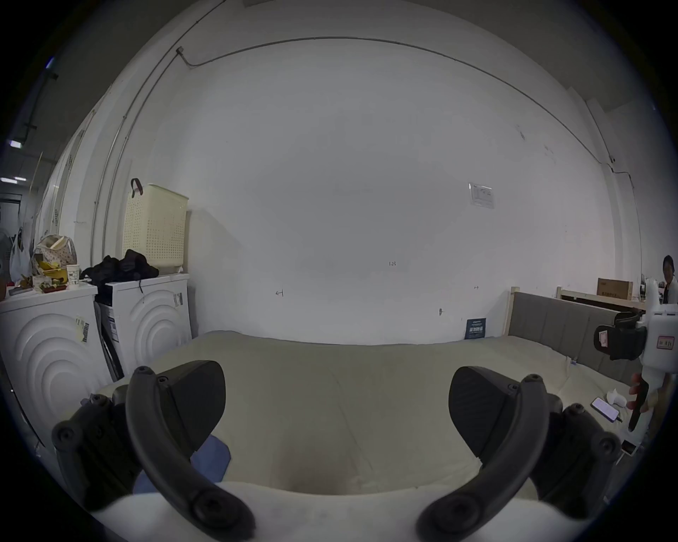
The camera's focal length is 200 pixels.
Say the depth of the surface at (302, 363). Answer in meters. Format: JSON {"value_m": 0.83}
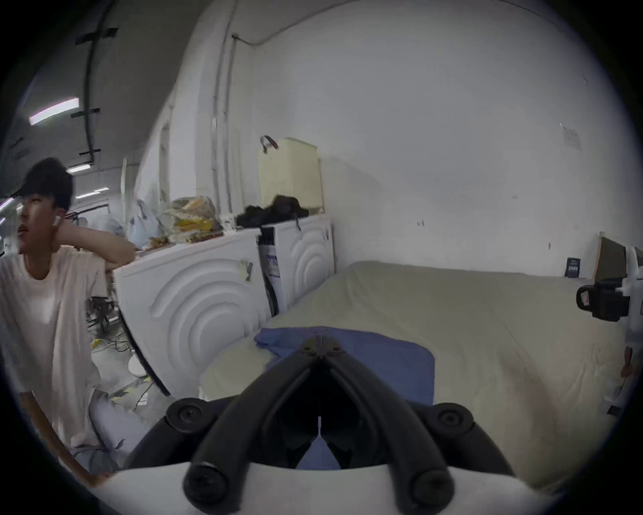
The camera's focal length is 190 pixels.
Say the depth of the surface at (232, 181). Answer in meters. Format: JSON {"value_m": 1.49}
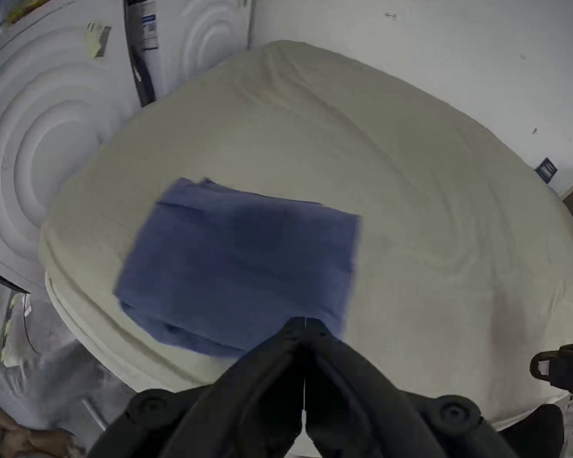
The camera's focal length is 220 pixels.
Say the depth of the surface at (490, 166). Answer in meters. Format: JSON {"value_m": 0.46}
